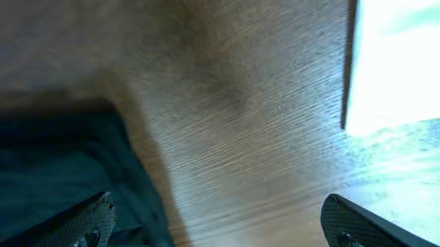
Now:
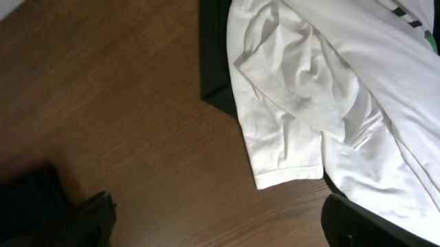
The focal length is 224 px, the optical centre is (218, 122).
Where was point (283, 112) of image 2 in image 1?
out of view
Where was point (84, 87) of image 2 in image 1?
out of view
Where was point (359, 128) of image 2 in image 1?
out of view
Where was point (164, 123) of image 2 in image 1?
out of view
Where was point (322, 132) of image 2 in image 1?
out of view
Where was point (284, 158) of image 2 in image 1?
out of view
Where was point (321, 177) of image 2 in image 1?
out of view
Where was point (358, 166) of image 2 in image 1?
out of view
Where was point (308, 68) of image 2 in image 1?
out of view
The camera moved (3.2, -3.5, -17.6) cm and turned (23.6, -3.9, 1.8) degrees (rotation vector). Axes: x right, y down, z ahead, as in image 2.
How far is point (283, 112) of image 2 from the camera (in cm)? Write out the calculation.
In image 1: out of view, so can't triangulate
Depth: about 25.7 cm
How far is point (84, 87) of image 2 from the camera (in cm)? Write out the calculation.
In image 1: out of view, so can't triangulate
Depth: about 29.3 cm
